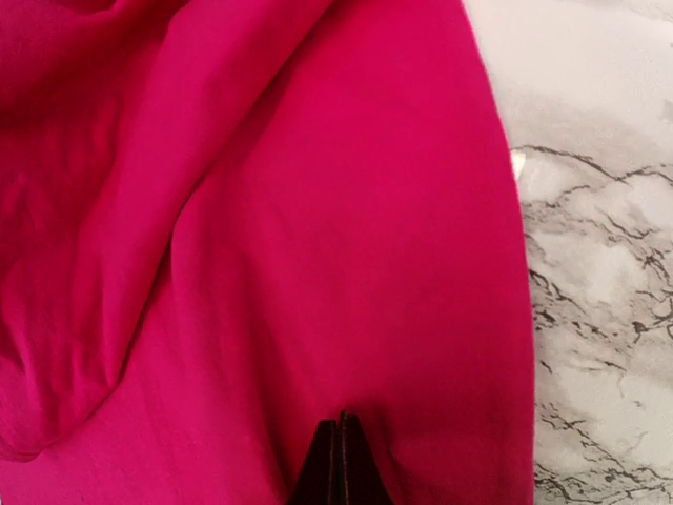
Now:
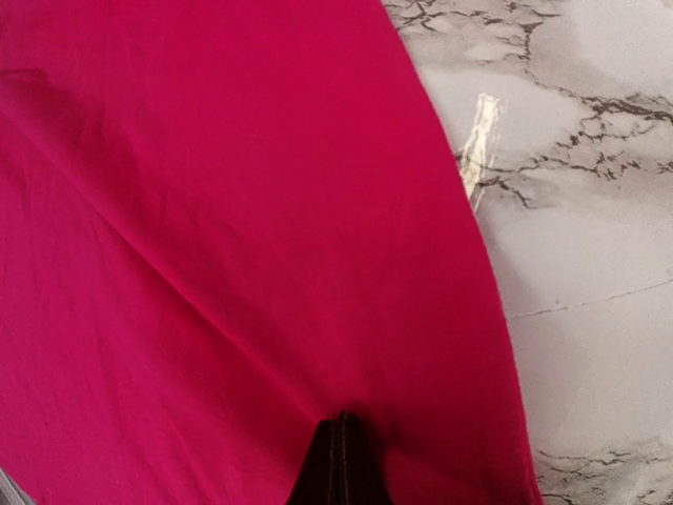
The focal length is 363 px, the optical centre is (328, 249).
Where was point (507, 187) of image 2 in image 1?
[664, 491]
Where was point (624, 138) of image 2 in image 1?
out of view
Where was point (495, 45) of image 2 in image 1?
out of view
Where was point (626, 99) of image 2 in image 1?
out of view
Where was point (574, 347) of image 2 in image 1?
out of view
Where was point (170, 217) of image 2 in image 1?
hidden
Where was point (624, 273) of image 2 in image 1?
out of view
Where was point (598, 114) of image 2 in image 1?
out of view
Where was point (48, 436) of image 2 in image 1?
out of view
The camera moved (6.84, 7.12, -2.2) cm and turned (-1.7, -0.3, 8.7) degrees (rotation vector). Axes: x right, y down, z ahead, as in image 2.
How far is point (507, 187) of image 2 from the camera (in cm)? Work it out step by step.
Same point in image 1: (664, 491)
Lens distortion: too large to triangulate
Estimated depth ≈ 8.2 cm
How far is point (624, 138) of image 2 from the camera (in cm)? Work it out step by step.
Same point in image 1: out of view, so can't triangulate
Estimated depth ≈ 7.0 cm
